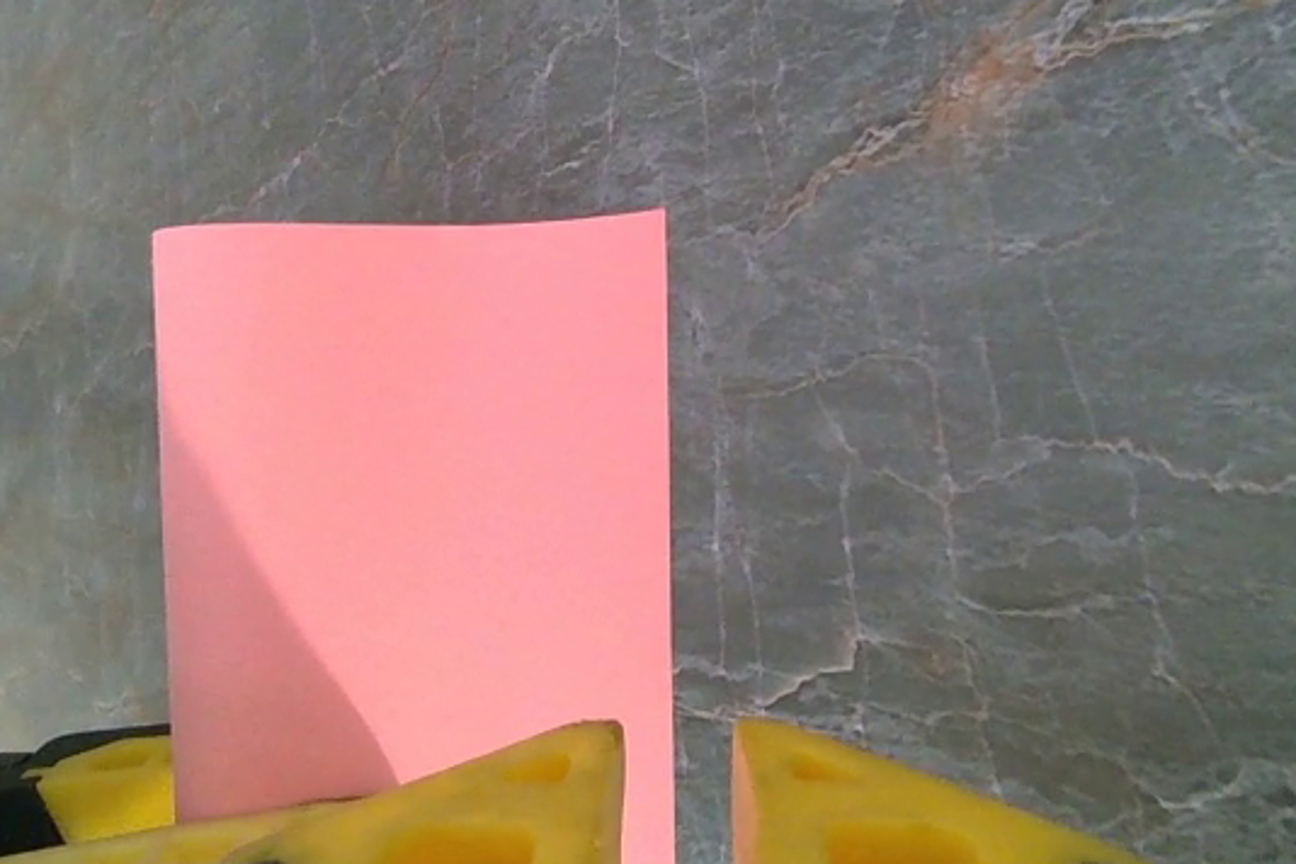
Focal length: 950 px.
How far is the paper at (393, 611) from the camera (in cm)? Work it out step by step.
Physical size ≈ 8.2 cm
Edge pixels: (168, 617), (668, 604)
Size in pixels = √((668 − 168)² + (617 − 604)²) = 500 px
Depth = focal length × physical size / size in pixels = 950 × 8.2 / 500 = 15.6 cm
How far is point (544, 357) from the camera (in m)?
0.157
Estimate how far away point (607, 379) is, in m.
0.152
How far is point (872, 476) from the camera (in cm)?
12.6
